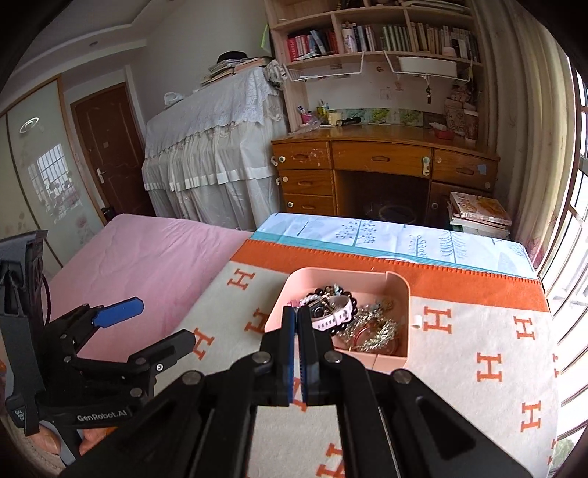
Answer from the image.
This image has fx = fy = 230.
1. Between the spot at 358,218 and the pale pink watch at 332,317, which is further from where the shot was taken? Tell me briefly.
The spot at 358,218 is further.
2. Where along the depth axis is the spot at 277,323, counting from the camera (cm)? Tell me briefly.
Depth: 28.9 cm.
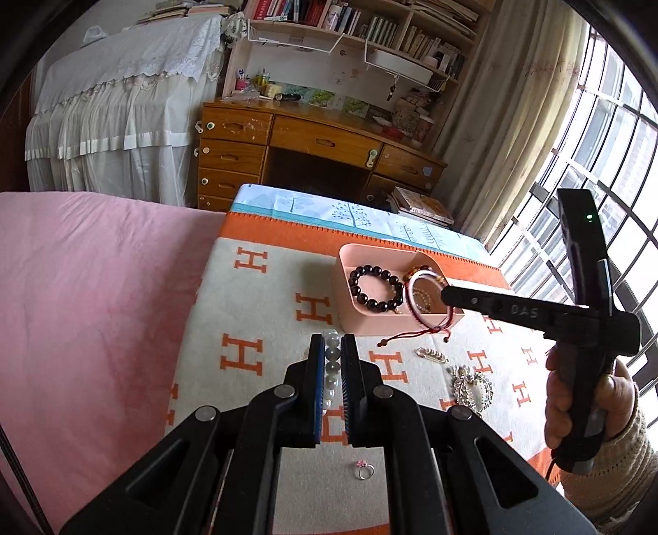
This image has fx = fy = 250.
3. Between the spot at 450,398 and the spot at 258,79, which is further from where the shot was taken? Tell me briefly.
The spot at 258,79 is further.
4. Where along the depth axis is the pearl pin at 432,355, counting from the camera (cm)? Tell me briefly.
Depth: 31.9 cm.
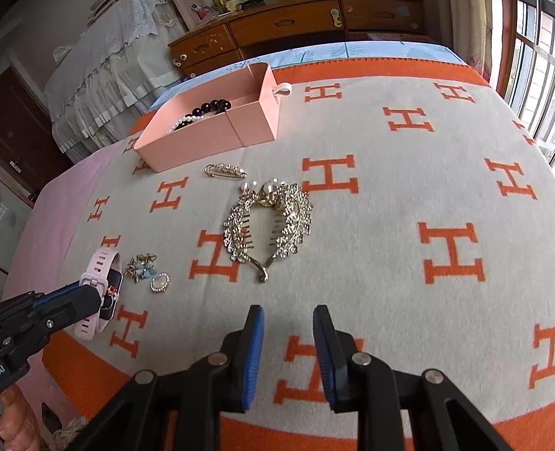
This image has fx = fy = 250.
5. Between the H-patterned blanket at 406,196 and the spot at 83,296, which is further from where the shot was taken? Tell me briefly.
The H-patterned blanket at 406,196 is further.
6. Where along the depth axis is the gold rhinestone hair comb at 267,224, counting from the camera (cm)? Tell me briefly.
Depth: 18.7 cm.
